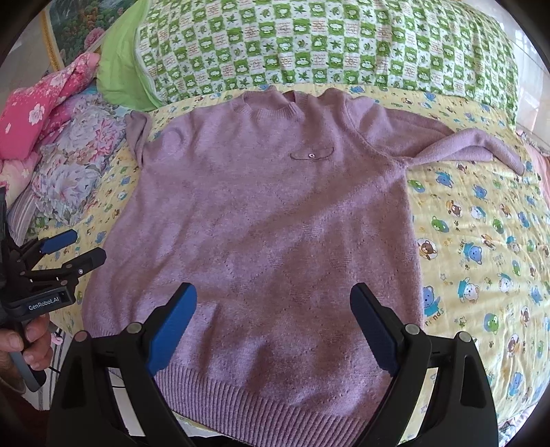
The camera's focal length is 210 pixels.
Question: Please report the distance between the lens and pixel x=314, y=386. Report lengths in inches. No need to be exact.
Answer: 5in

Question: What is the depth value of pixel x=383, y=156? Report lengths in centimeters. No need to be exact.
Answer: 27cm

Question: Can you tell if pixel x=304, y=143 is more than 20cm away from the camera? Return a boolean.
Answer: true

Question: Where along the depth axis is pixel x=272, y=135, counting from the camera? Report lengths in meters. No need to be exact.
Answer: 0.35m

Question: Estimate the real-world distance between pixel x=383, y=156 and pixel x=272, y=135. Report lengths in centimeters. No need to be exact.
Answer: 19cm

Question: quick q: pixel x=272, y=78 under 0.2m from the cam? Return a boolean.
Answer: false

